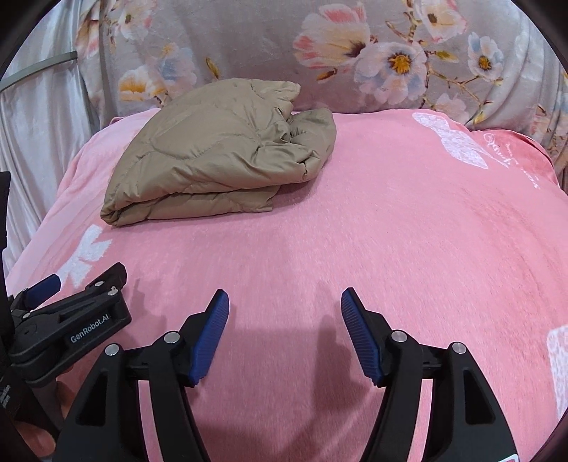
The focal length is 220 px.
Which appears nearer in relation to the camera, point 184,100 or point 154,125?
point 154,125

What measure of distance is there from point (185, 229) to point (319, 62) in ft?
1.545

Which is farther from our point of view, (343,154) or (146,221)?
(343,154)

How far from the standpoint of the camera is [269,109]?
0.782ft

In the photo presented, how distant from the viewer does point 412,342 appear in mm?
67

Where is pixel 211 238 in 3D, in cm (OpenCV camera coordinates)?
(-7.0, 0.0, 20.0)

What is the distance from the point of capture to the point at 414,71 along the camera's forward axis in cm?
37.1

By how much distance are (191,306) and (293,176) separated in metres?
0.137

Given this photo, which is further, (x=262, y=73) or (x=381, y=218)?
(x=262, y=73)

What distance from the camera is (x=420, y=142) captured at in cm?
32.3

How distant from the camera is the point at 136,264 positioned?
0.599ft

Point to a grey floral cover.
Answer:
[355, 53]

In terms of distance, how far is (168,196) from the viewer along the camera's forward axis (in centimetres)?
20.5

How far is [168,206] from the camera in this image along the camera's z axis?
0.209 m

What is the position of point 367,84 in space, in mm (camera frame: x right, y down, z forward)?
(206, -385, 424)

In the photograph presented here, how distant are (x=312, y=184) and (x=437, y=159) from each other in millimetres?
230

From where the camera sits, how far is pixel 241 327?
0.134 meters

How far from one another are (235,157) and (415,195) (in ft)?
0.650
